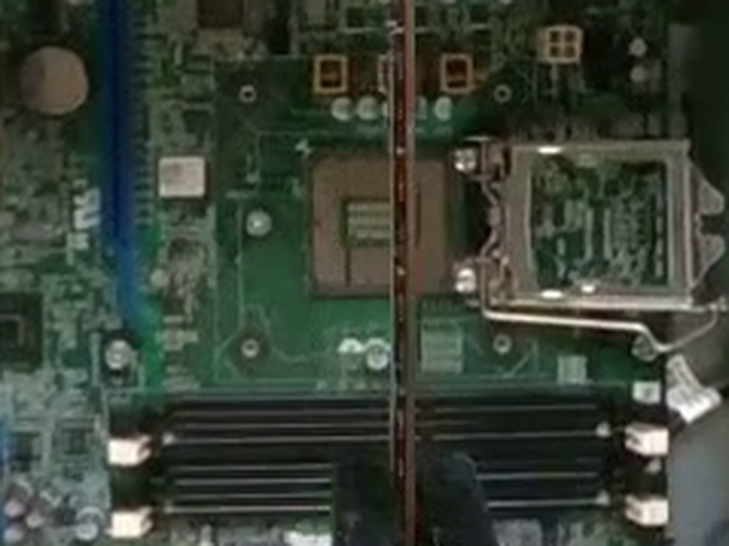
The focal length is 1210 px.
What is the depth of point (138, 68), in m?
0.35
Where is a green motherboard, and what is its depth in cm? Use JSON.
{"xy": [123, 269], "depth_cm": 35.6}
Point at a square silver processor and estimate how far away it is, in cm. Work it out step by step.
Pixel: (599, 233)
Endpoints: (489, 227), (703, 227)
Span in pixels = 703 - 489 = 214 px
Real span ~ 6.0 cm
Distance = focal length * real span / span in pixels = 1210 * 6.0 / 214 = 33.9 cm
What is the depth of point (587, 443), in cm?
35.5
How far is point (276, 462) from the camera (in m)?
0.35
